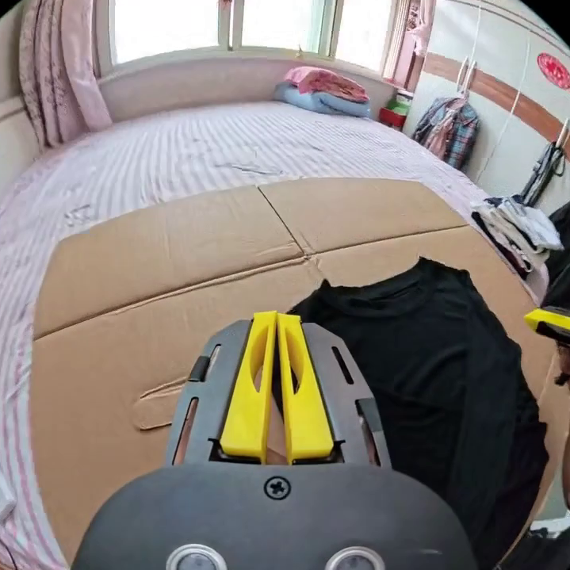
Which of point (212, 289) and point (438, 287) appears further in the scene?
point (438, 287)

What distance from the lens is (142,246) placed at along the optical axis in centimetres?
36.4

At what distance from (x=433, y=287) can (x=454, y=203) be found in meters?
0.67

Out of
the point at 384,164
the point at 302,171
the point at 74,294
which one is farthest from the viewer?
the point at 384,164

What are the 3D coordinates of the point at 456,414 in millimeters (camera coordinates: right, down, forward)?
(252, 173, 230)

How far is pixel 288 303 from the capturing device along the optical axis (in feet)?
1.07

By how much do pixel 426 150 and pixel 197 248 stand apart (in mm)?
1836

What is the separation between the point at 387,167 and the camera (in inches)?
33.28

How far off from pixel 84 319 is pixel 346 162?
924mm

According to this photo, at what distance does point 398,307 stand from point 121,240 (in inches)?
20.61

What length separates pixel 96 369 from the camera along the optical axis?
0.727 ft

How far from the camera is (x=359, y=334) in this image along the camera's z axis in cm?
29.8

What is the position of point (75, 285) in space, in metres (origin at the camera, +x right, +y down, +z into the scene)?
(-0.376, -0.013, 0.295)

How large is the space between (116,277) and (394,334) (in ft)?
1.50

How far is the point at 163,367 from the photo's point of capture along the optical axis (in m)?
0.24

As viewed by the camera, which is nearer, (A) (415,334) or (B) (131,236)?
(A) (415,334)

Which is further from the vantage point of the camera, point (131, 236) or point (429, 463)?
point (131, 236)

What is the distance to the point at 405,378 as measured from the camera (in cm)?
26.2

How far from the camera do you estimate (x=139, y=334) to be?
0.26 meters

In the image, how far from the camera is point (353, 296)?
1.112ft

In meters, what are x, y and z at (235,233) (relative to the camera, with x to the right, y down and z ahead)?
(-0.091, -0.097, 0.405)

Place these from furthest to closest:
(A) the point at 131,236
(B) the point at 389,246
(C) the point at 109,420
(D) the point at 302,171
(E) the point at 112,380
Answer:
(D) the point at 302,171 > (B) the point at 389,246 > (A) the point at 131,236 > (E) the point at 112,380 > (C) the point at 109,420

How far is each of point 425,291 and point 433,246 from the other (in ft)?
0.61
